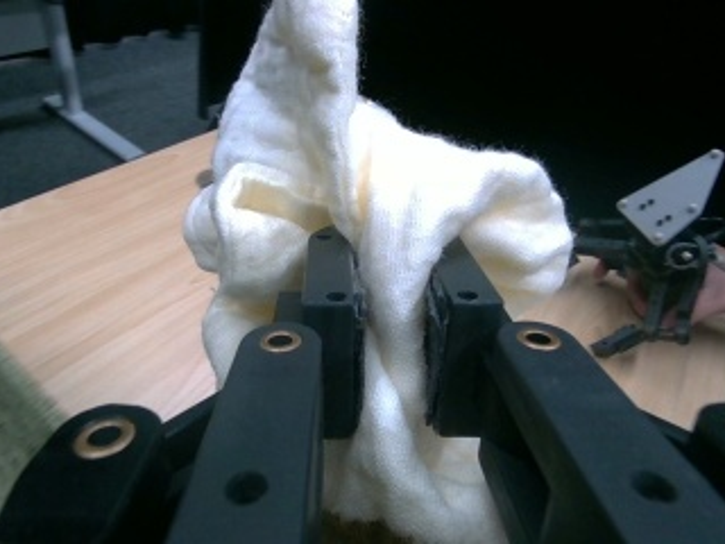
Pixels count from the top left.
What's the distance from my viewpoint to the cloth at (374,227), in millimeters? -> 97mm.
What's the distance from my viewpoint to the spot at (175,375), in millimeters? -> 345mm.
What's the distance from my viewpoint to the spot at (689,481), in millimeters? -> 50mm.
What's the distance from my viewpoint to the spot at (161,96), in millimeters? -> 2009mm.
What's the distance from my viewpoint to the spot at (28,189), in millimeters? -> 1440mm.
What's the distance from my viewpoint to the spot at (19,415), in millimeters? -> 297mm.
